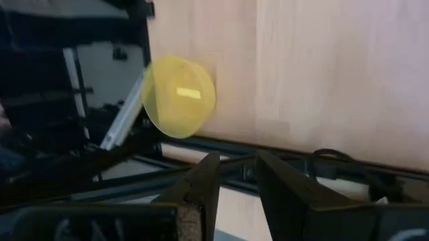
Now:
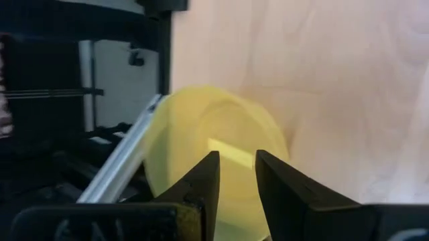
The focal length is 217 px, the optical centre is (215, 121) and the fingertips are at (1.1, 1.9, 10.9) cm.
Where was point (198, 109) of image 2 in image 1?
[168, 71]
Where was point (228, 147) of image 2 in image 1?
[186, 90]
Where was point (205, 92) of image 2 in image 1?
[170, 61]
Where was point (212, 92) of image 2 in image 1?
[174, 61]
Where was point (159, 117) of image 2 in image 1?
[148, 80]
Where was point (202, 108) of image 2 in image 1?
[170, 71]
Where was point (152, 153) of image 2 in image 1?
[147, 103]
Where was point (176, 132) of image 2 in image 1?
[159, 87]
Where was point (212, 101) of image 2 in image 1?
[174, 65]
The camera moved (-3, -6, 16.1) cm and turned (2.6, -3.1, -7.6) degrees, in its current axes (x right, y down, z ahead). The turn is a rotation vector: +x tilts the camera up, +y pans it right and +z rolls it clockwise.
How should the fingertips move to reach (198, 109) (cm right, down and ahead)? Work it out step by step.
Same point in image 1: (168, 71)
Lens distortion: small
Without the rotation = (168, 71) rotated by (-2.6, 3.1, 7.6) degrees = (187, 77)
Disparity in y = 77 - 109 = -32 px
Pixels from centre = 77 - 121 = -44 px
Depth = (focal length * move down - pixels from centre * move ahead) / disparity = (217 * (-6) - (-44) * 16.1) / (-32) = (-1302 - (-708.4)) / (-32) = -593.6 / (-32) = 18.6 cm
Right of the camera = (x - centre x) * depth / focal length = (198 - 215) * 18.6 / 217 = -1.5 cm
Down from the camera = (y - centre y) * depth / focal length = (109 - 121) * 18.6 / 217 = -1.0 cm
Offset = (right, down, depth) - fingertips = (-1.5, -1.0, 18.6) - (1.1, 1.9, 10.9) = (-2.6, -2.9, 7.7) cm
Is that point where the fingertips would close? no
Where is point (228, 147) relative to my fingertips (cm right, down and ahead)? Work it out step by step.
Same point in image 1: (186, 90)
Lens distortion: small
Without the rotation = (186, 90) rotated by (-2.6, 3.1, 7.6) degrees = (202, 97)
Disparity in y = 97 - 147 = -50 px
Pixels from centre = 97 - 121 = -24 px
Depth = (focal length * move down - pixels from centre * move ahead) / disparity = (217 * (-6) - (-24) * 16.1) / (-50) = (-1302 - (-386.4)) / (-50) = -915.6 / (-50) = 18.3 cm
Right of the camera = (x - centre x) * depth / focal length = (228 - 215) * 18.3 / 217 = 1.1 cm
Down from the camera = (y - centre y) * depth / focal length = (147 - 121) * 18.3 / 217 = 2.2 cm
Offset = (right, down, depth) - fingertips = (1.1, 2.2, 18.3) - (1.1, 1.9, 10.9) = (0.0, 0.3, 7.4) cm
Is that point where the fingertips would close? no
